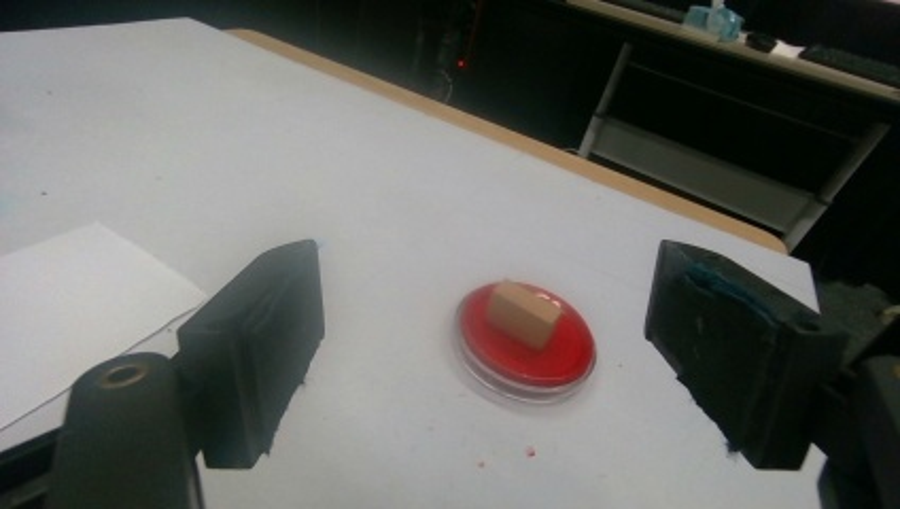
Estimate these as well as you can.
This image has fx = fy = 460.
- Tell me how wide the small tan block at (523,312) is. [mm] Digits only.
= 35
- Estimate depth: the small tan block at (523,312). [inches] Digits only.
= 9.3
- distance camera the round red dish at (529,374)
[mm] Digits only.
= 230
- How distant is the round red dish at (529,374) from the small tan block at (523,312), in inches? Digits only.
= 1.2
